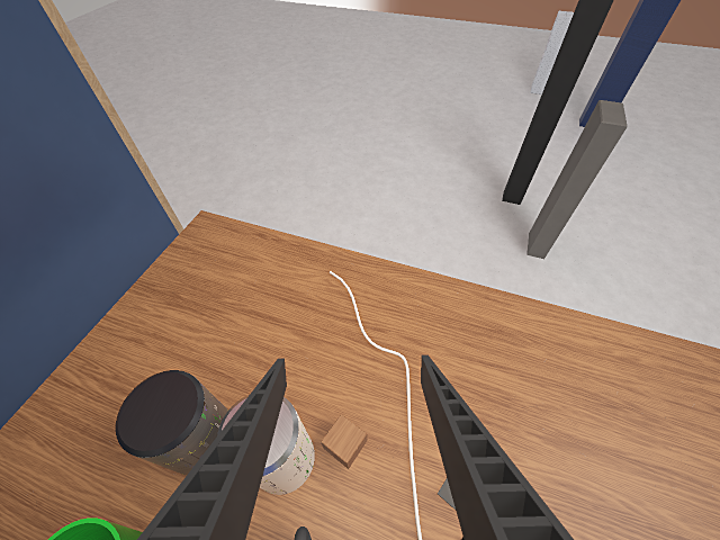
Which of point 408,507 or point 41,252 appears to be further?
point 41,252

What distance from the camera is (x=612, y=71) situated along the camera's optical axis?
2165 mm

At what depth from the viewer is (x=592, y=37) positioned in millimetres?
1327

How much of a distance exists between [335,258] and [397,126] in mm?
2194

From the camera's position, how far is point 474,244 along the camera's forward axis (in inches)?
71.04

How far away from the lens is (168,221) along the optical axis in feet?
2.313

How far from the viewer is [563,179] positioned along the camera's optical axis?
1.478 m

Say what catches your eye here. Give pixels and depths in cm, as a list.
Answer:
- can (285,451): 27.6 cm
- block (344,441): 36.1 cm

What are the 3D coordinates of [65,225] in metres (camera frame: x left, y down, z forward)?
(0.433, -0.065, 0.521)

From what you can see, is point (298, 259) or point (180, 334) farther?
point (298, 259)

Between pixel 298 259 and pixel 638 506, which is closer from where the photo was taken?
pixel 638 506

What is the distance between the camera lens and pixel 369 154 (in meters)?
2.288

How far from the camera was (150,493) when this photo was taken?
1.195ft

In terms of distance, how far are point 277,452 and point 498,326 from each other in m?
0.328

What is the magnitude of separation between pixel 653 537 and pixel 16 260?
0.796 meters

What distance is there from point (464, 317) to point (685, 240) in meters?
2.023

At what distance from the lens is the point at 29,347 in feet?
1.701

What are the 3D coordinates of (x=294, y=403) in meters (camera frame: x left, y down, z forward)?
(0.078, 0.157, 0.418)
